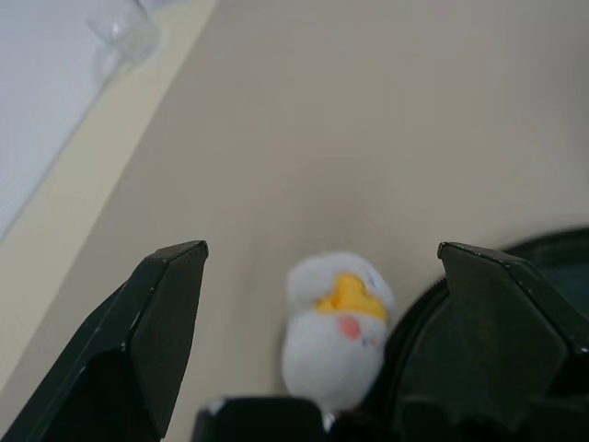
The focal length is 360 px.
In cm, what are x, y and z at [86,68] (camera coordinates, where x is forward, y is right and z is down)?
(62.1, -36.5, -27.0)

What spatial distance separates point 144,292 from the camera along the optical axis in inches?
2.67

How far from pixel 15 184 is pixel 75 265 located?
0.788 feet

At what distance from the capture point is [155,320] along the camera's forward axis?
6.6 centimetres

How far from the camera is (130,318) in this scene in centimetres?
6.3

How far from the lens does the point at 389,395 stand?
0.508ft

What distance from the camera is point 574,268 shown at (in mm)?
150

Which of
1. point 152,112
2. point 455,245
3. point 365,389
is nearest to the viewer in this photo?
point 455,245

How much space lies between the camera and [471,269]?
8.8 centimetres

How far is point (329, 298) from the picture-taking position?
167mm

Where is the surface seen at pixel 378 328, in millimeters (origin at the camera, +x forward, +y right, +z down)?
(158, 36, 46)

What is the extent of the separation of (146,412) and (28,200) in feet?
1.93

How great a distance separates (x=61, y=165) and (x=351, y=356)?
59.5cm

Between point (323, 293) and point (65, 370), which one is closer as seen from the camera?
point (65, 370)

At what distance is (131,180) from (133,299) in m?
0.39

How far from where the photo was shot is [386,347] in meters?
0.17

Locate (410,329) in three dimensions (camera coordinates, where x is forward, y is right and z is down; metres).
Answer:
(0.164, 0.052, 0.049)

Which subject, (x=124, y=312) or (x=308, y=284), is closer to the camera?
(x=124, y=312)

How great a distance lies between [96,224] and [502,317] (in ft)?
1.39

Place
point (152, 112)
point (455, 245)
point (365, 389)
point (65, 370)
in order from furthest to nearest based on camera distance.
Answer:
point (152, 112) > point (365, 389) > point (455, 245) > point (65, 370)

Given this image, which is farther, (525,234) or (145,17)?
(145,17)

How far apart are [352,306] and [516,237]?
0.09 meters

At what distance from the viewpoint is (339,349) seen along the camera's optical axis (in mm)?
149
